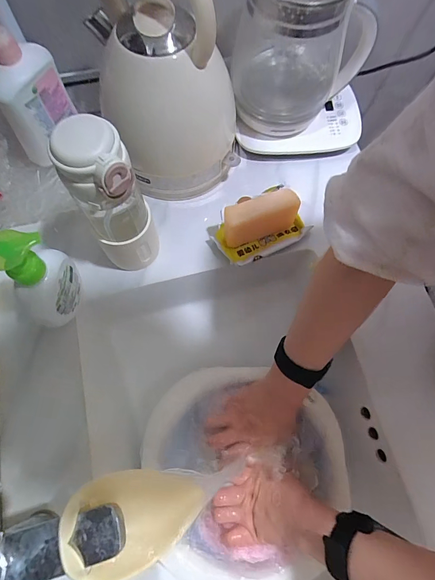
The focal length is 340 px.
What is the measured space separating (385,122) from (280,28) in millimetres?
528

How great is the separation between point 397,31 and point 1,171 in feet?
2.23

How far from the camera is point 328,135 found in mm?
556

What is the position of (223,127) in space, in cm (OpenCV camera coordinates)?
(1.0, -23.7, 51.0)

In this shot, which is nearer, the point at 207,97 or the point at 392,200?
the point at 392,200

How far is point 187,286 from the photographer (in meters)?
0.51

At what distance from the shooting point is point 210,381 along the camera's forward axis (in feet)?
1.60

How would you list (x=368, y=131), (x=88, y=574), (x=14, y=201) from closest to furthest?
(x=88, y=574)
(x=14, y=201)
(x=368, y=131)

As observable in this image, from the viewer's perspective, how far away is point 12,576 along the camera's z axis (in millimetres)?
267

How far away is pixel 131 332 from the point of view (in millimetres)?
537

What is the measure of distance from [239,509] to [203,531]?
5.8cm

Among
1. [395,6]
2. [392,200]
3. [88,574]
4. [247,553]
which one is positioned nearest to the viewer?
[392,200]

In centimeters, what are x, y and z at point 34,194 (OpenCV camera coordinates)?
(-27.4, -14.2, 52.1)

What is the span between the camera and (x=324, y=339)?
36.4 centimetres

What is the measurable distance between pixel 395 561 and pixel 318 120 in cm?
58.2

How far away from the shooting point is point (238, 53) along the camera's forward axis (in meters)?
0.60

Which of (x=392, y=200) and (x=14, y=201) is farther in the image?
(x=14, y=201)

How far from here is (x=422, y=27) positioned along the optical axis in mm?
622

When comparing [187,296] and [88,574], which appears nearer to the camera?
[88,574]

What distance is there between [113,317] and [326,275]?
328mm

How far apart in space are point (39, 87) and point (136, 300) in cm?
29.7

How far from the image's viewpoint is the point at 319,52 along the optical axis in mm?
442

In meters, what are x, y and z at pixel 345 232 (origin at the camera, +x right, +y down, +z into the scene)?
(0.101, -0.044, 0.268)
